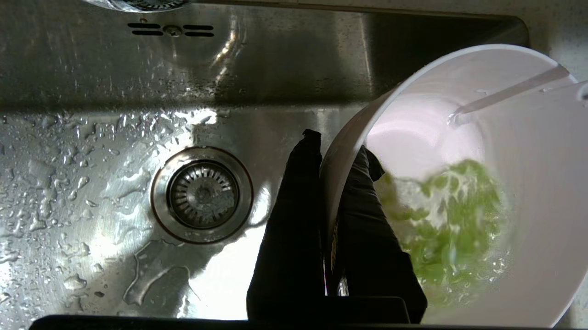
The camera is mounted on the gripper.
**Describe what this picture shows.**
A gripper with black fingers holds the rim of a white container with shredded green bits and liquid inside, over a wet steel sink.

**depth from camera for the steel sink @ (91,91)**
It's roughly 28.3 cm from the lens.

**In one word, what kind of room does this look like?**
Kitchen

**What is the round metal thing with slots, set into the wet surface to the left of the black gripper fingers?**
A drain strainer

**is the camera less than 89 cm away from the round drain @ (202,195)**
Yep.

